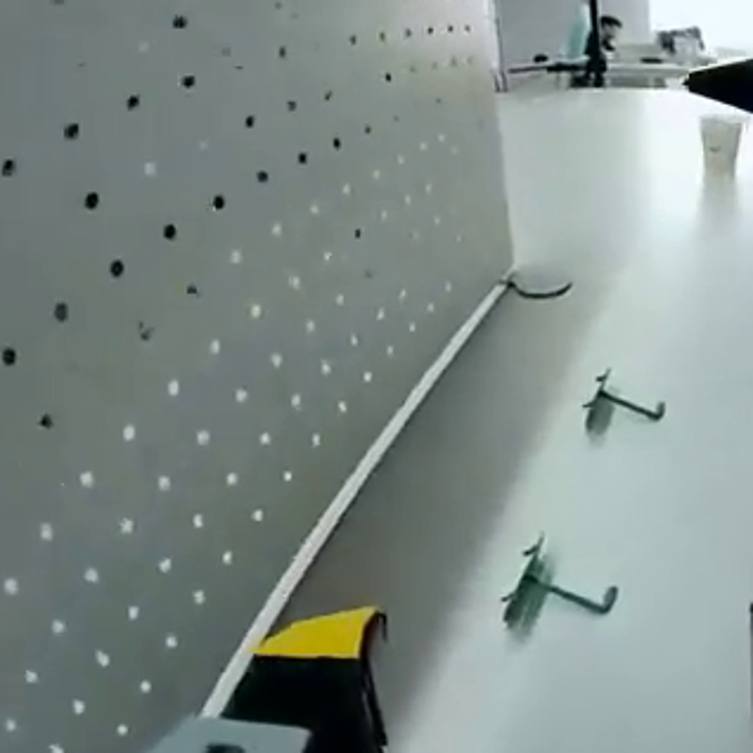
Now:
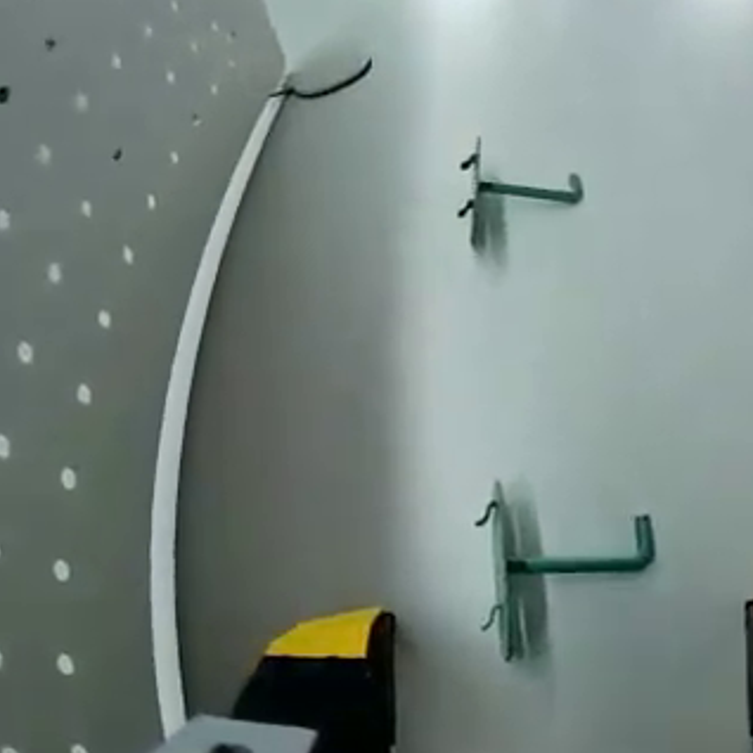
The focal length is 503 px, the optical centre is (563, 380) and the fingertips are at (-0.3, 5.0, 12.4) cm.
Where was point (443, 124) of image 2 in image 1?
[606, 342]
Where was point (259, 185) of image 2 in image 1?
[464, 359]
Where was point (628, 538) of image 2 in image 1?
[600, 594]
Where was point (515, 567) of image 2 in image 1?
[531, 579]
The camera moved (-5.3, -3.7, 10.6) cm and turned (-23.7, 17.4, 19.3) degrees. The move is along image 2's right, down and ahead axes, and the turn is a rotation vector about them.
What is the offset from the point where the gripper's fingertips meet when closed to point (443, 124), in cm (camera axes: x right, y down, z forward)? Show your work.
In image 1: (606, 342)
Lens distortion: too large to triangulate
Depth by eye ≈ 20.7 cm
Right of the camera ≈ -5.6 cm
Down from the camera ≈ -11.9 cm
From the fingertips = (right, down, depth) - fingertips = (-5.6, -11.9, 20.7) - (-0.3, 5.0, 12.4) = (-5.3, -16.9, 8.3) cm
Between the fingers? no
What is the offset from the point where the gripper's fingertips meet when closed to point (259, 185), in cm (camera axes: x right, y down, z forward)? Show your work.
In image 1: (464, 359)
Lens distortion: too large to triangulate
Depth by eye ≈ 19.6 cm
Right of the camera ≈ -14.6 cm
Down from the camera ≈ -9.3 cm
From the fingertips = (right, down, depth) - fingertips = (-14.6, -9.3, 19.6) - (-0.3, 5.0, 12.4) = (-14.3, -14.3, 7.2) cm
Between the fingers? no
